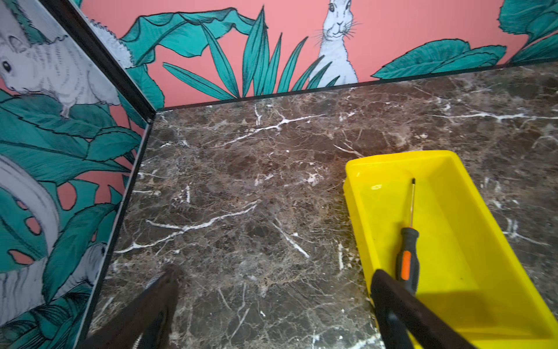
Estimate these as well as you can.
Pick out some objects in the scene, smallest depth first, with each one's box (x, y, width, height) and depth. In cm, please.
1. black orange screwdriver: [396, 178, 24, 117]; 28.3 cm
2. yellow plastic bin: [344, 151, 214, 198]; 29.9 cm

